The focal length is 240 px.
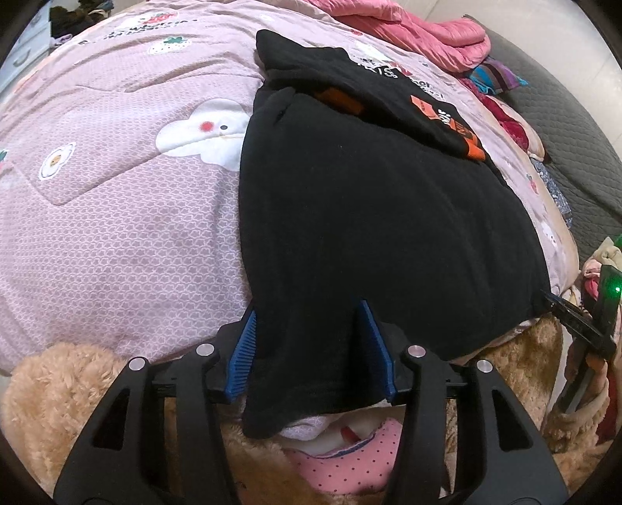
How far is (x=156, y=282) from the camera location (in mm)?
97

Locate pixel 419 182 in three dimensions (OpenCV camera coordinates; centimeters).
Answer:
(9.0, -5.3, 17.8)

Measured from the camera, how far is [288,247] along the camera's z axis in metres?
0.114

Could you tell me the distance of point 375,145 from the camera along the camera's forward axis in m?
0.177

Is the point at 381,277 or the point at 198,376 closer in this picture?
the point at 198,376

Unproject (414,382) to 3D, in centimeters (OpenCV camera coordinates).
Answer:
(3.2, 4.2, 6.1)

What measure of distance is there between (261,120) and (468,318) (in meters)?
0.201

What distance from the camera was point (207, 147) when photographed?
132mm

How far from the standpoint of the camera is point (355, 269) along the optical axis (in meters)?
0.126

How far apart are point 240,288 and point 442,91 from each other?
0.689 m

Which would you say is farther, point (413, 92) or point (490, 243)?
point (413, 92)

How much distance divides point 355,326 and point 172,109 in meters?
0.192

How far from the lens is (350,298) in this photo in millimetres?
119

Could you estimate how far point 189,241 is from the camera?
107 millimetres

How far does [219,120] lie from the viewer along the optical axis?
0.472 ft

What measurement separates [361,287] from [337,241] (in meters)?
0.028

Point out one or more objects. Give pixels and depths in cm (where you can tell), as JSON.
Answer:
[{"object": "tan plush toy", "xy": [70, 396]}, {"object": "pink quilt", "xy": [116, 217], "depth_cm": 9.7}]

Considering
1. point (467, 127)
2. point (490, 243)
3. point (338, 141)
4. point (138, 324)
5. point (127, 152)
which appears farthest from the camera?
point (467, 127)
